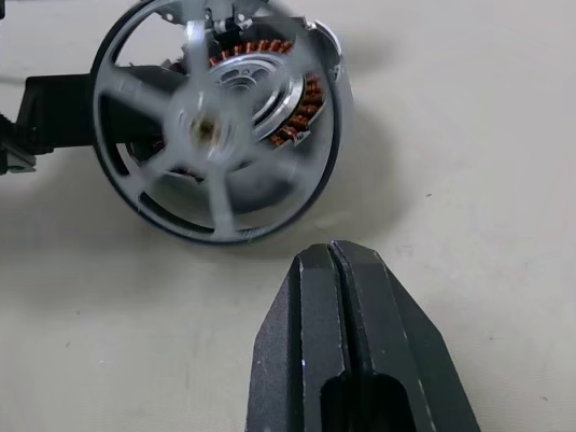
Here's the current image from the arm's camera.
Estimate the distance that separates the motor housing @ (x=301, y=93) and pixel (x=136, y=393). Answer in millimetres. 103 mm
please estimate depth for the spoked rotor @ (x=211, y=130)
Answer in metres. 0.120 m
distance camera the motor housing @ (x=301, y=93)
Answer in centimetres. 12.9 cm
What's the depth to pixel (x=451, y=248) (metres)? 0.146 m
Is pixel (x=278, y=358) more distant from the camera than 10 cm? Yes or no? No
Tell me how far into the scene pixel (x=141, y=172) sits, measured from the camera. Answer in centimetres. 12.9 cm
